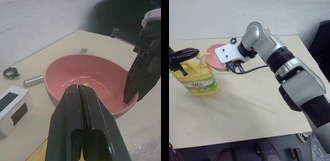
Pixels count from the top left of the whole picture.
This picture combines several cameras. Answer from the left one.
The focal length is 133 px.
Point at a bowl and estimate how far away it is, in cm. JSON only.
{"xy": [90, 75], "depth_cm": 25.7}
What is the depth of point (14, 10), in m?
0.51
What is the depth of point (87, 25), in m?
0.87
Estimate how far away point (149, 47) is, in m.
0.16
